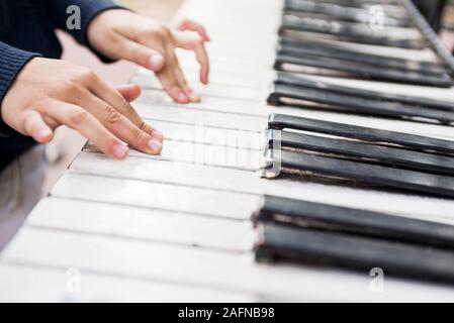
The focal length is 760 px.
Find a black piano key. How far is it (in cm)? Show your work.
Position in the image: (365, 70)
Endpoints: (276, 58), (452, 84)
Span in pixels = √((452 − 276)² + (84 − 58)²) = 178 px
True span ≈ 6.7 cm
Depth = focal length × true span / span in pixels = 760 × 6.7 / 178 = 28.6 cm
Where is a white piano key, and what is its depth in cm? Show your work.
Position in the image: (143, 224)
Endpoints: (33, 210), (254, 238)
Span in pixels = √((254 − 33)² + (238 − 210)²) = 223 px
True span ≈ 5.2 cm
Depth = focal length × true span / span in pixels = 760 × 5.2 / 223 = 17.7 cm
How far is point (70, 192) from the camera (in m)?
0.19
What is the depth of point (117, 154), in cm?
20.2
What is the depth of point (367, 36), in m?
0.34
